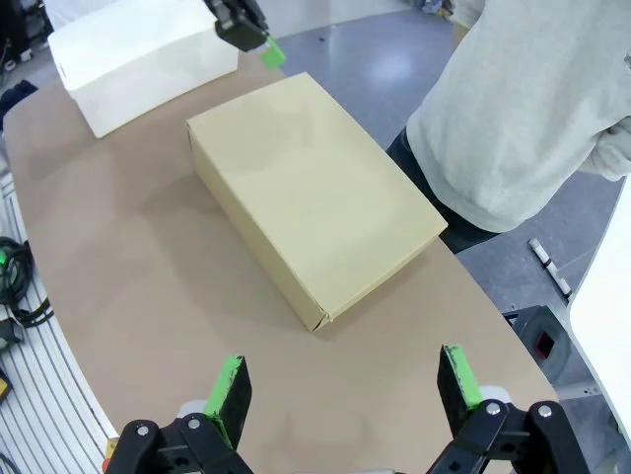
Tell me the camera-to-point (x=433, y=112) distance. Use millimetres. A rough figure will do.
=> 671
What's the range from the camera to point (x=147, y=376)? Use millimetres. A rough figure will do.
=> 440
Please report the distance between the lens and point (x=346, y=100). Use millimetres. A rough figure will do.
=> 2033
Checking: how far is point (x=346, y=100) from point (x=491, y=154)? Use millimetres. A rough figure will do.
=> 1626
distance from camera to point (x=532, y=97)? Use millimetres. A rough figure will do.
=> 458
